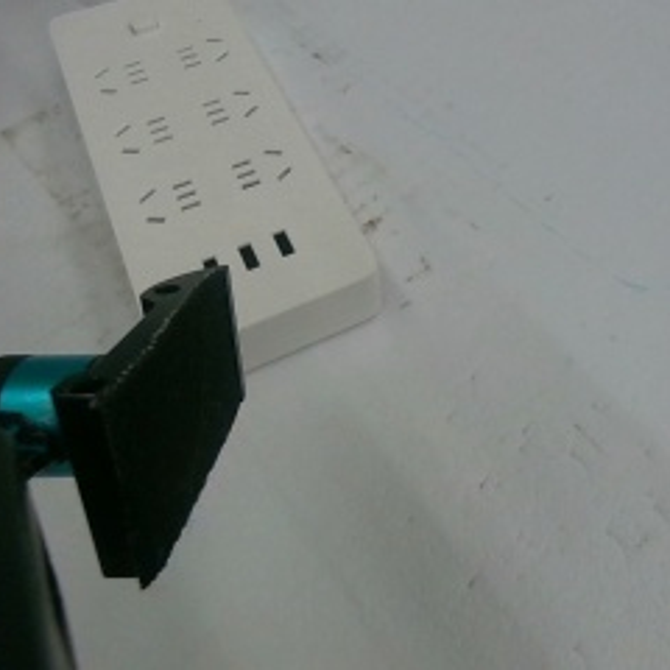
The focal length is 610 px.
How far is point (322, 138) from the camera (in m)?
0.300
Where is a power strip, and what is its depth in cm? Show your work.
Position in the image: (219, 188)
Endpoints: (112, 218), (297, 126)
Span in the image = √((297 - 112)² + (218 - 126)²) = 207 px
Physical span ≈ 8.4 cm
Depth = focal length × physical span / span in the image = 610 × 8.4 / 207 = 24.8 cm
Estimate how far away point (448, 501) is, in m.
0.212
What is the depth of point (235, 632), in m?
0.191
